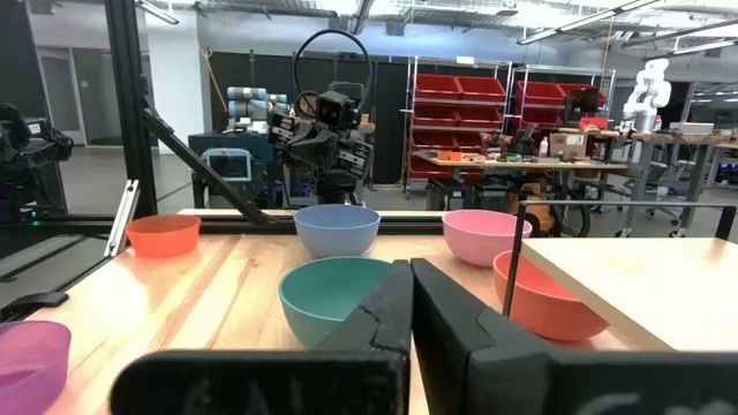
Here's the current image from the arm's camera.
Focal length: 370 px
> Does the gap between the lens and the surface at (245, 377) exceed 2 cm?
yes
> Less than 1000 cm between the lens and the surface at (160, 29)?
yes
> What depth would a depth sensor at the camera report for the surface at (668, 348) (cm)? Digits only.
18.0
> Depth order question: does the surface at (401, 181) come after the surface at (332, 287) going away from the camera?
yes
